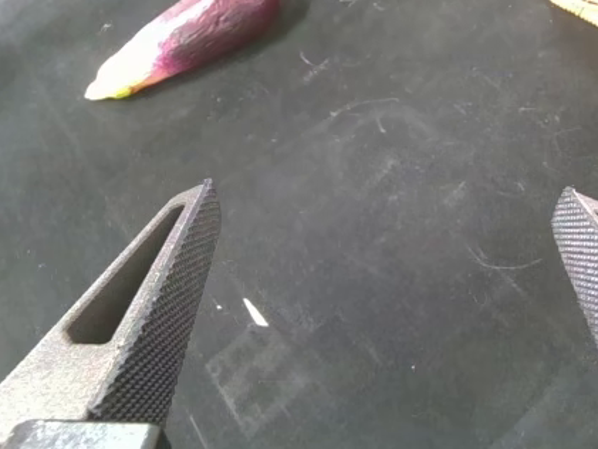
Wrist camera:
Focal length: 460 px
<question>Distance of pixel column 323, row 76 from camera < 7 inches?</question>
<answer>No</answer>
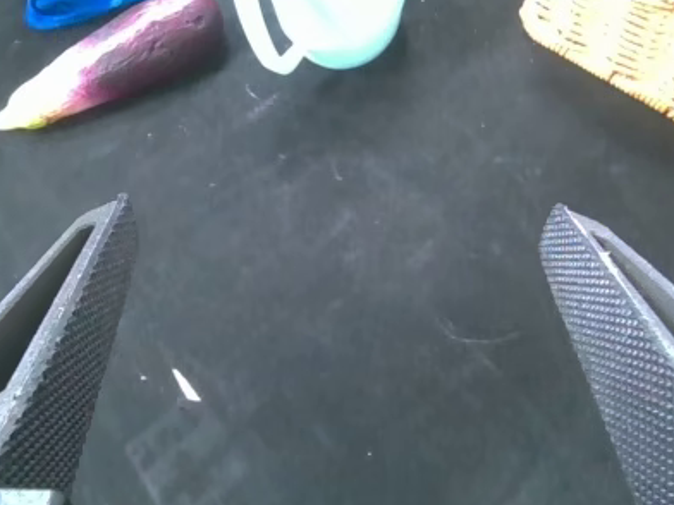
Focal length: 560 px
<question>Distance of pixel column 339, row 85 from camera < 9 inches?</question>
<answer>No</answer>
